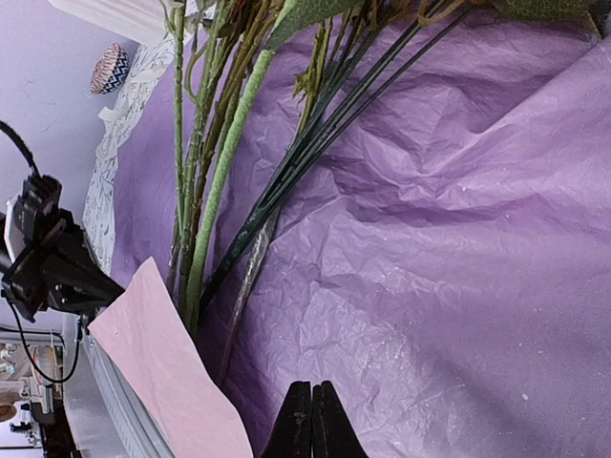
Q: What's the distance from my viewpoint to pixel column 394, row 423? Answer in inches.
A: 4.6 inches, roughly.
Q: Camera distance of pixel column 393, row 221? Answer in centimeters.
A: It's roughly 13.2 centimeters from the lens.
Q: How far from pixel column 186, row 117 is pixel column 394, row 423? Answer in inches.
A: Estimated: 11.4 inches.
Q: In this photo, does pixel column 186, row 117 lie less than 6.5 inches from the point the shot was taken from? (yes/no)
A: No.
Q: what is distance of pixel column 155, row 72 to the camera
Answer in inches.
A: 16.0 inches.
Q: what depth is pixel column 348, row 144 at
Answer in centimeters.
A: 15.3 centimeters from the camera.
